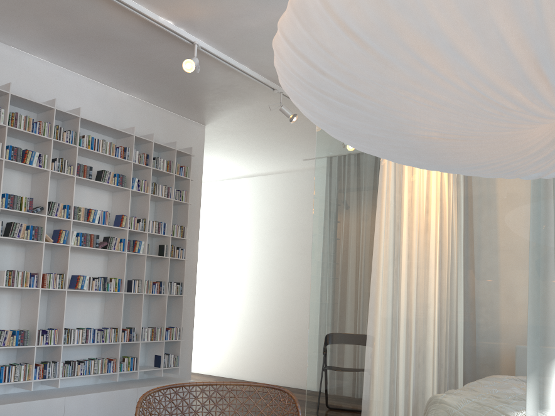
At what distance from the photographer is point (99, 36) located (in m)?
3.85

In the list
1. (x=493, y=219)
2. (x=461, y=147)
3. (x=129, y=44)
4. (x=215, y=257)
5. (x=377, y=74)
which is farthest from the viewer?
(x=215, y=257)

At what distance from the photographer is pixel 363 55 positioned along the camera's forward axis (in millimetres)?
1048

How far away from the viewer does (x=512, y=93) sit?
103 cm

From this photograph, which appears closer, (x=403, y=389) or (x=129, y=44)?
(x=403, y=389)

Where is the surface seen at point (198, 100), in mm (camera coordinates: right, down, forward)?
(-693, -939, 4978)

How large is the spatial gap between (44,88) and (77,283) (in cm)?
149

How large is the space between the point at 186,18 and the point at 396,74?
2787mm

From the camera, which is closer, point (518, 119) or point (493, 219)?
point (518, 119)

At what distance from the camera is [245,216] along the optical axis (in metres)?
7.67

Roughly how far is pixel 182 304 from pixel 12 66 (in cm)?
231

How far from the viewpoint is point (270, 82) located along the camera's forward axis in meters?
4.49

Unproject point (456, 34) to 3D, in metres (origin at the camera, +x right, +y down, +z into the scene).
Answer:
(0.29, -0.28, 0.92)

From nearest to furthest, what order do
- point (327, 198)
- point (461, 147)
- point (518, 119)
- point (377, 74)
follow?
point (377, 74)
point (518, 119)
point (461, 147)
point (327, 198)

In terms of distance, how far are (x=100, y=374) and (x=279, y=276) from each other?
331 centimetres

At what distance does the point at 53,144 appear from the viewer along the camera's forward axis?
4.14m

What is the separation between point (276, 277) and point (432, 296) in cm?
467

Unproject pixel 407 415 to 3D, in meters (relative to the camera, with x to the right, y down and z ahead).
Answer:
(0.62, 0.98, 2.57)

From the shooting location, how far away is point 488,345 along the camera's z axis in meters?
2.41

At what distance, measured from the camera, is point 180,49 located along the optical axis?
4.01 meters

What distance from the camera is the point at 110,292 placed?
14.2 feet

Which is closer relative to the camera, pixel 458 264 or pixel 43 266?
pixel 458 264

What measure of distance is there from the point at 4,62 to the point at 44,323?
1.90m
